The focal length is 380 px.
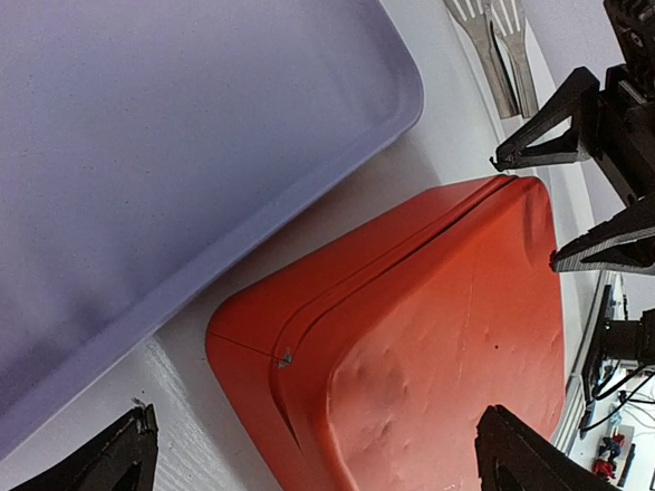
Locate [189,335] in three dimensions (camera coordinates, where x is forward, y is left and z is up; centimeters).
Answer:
(13.6, 5.2, -3.4)

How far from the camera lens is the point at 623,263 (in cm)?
16.2

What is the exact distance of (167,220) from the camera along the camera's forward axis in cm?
13.3

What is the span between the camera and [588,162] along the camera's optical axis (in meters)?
0.50

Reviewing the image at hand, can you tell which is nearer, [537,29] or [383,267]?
[383,267]

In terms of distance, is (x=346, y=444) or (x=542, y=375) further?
(x=542, y=375)

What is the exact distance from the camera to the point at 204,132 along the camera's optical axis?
0.14 m

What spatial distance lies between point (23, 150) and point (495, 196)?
197 mm

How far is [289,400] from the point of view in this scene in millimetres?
99

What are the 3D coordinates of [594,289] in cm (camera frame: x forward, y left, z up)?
(50.6, -42.7, -7.2)

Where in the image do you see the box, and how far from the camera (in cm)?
[440,347], 12.4 cm

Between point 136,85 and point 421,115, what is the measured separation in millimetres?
174

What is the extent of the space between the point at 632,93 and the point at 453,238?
0.15m

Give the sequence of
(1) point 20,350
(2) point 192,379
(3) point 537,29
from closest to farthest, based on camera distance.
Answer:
(1) point 20,350 → (2) point 192,379 → (3) point 537,29

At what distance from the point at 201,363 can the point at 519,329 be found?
0.14m

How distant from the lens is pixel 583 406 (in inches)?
16.97

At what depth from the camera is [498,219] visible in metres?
0.15

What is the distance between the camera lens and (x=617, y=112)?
169 mm
